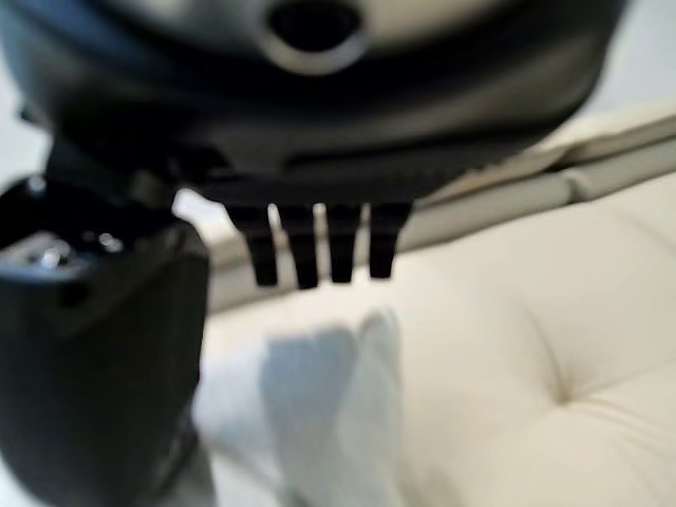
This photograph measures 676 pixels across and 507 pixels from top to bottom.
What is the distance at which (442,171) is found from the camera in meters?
0.069

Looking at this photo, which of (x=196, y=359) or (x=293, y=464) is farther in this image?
(x=293, y=464)

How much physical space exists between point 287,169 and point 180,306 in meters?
0.036

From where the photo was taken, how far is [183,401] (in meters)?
0.080

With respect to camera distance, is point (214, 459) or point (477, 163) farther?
point (214, 459)

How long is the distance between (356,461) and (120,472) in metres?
0.138

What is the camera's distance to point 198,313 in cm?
7.4

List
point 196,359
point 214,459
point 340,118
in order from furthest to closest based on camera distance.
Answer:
1. point 214,459
2. point 196,359
3. point 340,118

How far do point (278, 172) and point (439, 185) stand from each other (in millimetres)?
39

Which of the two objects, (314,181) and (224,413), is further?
(224,413)

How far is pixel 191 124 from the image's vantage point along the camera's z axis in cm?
5.1

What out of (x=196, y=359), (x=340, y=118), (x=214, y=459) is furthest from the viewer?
(x=214, y=459)

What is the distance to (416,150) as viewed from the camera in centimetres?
5.9

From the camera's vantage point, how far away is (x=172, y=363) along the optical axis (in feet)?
0.234

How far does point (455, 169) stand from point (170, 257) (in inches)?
2.33

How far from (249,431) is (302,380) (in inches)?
1.55

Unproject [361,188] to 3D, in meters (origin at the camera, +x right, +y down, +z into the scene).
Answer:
(0.006, -0.018, 0.075)

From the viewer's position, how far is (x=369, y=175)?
6.7 centimetres

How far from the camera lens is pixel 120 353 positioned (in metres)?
0.061

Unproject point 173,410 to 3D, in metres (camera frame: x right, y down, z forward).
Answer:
(-0.040, 0.036, 0.078)

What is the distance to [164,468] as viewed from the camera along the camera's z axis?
0.294 ft

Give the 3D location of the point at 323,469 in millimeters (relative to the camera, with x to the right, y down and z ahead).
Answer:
(-7, 115, 178)

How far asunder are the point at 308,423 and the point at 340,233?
12.6 centimetres
